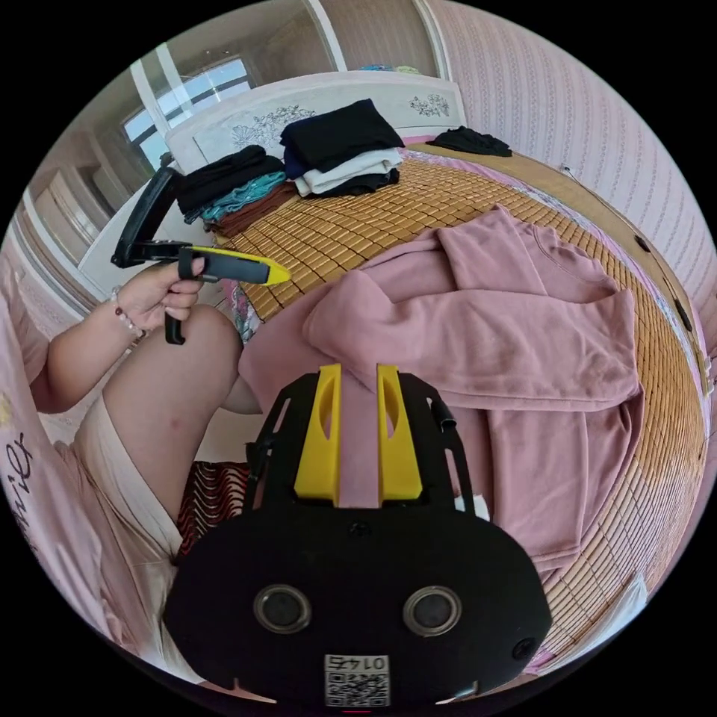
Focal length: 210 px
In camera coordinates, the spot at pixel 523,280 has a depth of 10.2 in.
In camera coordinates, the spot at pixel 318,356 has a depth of 10.9 in.
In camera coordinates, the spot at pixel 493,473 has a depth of 7.0 in.
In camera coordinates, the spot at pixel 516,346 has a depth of 8.3 in.
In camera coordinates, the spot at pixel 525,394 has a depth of 7.4 in.
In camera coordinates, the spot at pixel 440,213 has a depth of 15.7 in.
